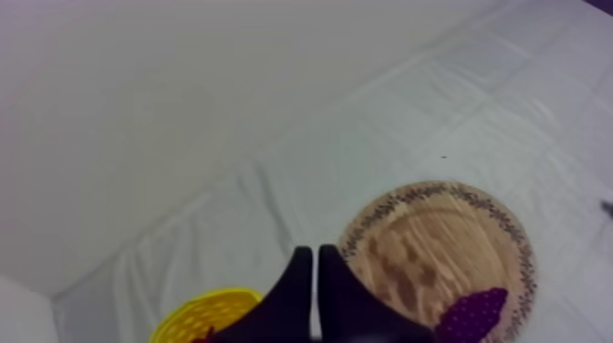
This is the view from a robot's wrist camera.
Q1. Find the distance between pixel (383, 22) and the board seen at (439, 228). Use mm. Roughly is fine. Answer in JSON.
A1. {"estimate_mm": 440}

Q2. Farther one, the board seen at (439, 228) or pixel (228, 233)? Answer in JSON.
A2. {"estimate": "pixel (228, 233)"}

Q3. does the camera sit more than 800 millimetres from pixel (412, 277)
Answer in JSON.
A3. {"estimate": false}

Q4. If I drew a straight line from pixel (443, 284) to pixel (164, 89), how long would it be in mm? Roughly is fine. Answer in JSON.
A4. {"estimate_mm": 550}

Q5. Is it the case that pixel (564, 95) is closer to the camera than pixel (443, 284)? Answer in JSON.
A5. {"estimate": false}

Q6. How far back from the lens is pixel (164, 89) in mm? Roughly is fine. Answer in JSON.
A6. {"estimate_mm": 557}

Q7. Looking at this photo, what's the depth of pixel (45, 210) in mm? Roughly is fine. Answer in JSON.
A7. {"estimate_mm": 530}

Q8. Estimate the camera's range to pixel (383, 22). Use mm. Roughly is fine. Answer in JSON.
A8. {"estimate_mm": 689}

